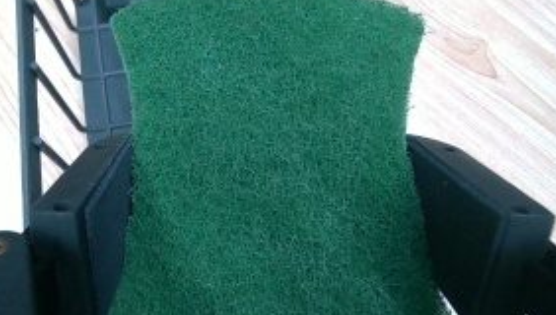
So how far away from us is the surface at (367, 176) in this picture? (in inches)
~3.4 inches
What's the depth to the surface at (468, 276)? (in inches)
~3.1 inches
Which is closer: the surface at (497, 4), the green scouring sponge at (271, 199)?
the green scouring sponge at (271, 199)
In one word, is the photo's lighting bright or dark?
Bright
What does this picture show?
A green scouring pad fills the view between two black gripper jaws, with part of a dark slatted basket behind it on a light wood-grain surface.
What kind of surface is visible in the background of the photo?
Light wood-grain surface
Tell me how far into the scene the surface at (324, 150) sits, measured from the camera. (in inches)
~3.4 inches
